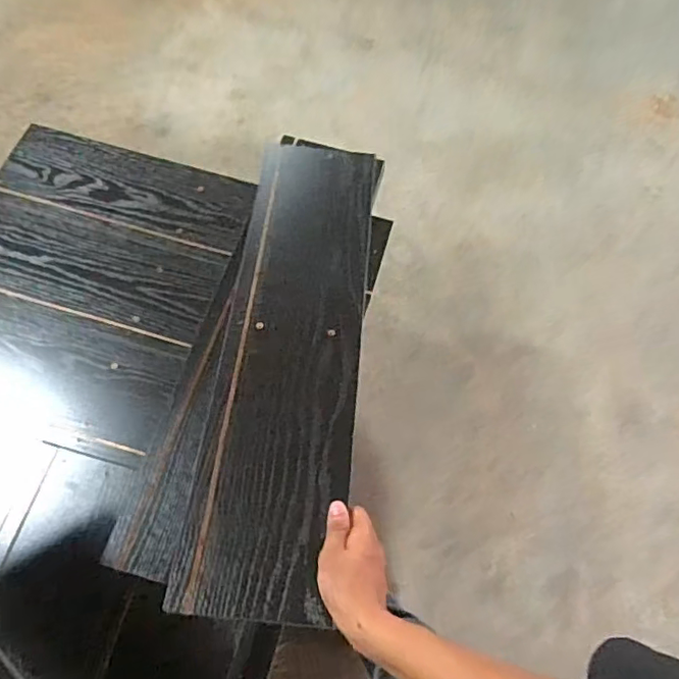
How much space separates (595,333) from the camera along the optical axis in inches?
57.58

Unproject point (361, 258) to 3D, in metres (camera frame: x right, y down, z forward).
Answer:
(0.030, -0.113, 0.803)

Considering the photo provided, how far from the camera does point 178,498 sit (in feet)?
2.27

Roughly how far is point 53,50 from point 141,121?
1.286 ft

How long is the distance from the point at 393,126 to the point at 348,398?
1.25 m

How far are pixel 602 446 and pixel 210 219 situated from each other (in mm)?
1041

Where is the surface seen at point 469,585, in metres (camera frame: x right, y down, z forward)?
(0.281, 0.532, 1.249)

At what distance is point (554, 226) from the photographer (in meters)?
1.52

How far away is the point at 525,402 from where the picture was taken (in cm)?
142.7

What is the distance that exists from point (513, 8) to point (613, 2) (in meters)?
0.29

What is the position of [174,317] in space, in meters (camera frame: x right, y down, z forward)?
(-0.255, -0.034, 0.894)

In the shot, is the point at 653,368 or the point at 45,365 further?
the point at 653,368

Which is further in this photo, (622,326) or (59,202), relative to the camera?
(622,326)

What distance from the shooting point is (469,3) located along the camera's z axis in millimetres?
1916

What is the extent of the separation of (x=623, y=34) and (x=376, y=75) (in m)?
0.73

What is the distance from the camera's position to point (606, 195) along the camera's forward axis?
166.0 centimetres

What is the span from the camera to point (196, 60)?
1.82 meters

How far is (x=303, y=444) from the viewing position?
0.66m

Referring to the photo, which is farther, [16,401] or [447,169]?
[447,169]

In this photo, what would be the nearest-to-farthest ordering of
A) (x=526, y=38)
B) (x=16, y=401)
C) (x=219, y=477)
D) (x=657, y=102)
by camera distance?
1. (x=219, y=477)
2. (x=16, y=401)
3. (x=657, y=102)
4. (x=526, y=38)

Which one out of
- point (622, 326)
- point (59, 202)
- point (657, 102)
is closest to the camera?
point (59, 202)

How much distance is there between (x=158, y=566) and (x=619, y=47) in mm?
1820

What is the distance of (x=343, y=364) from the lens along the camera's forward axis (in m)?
0.72
